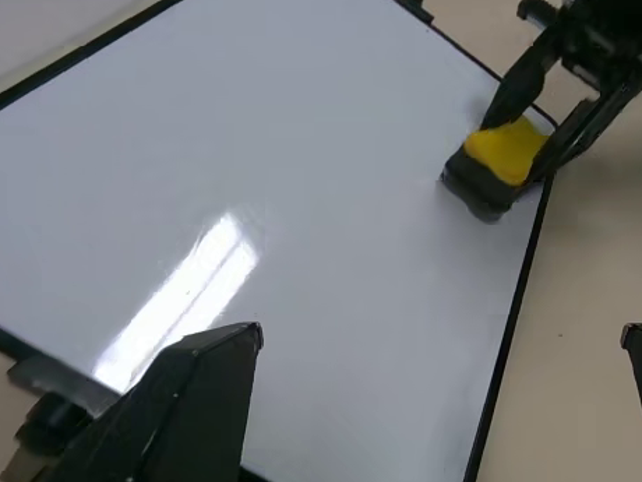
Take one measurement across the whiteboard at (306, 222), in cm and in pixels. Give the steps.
Physical span ≈ 19.4 cm
Endpoints: (54, 78), (501, 334)
Span in the image = sqrt((501 - 54)^2 + (334 - 78)^2) = 515 px
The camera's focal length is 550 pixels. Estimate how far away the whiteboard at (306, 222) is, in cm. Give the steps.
Distance from the camera = focal length * physical span / span in the image = 550 * 19.4 / 515 = 20.7 cm
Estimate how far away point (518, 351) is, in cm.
28.3
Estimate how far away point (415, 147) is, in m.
0.280
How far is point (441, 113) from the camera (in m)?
0.309
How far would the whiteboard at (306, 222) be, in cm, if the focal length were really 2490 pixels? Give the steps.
Distance from the camera = focal length * physical span / span in the image = 2490 * 19.4 / 515 = 93.8 cm
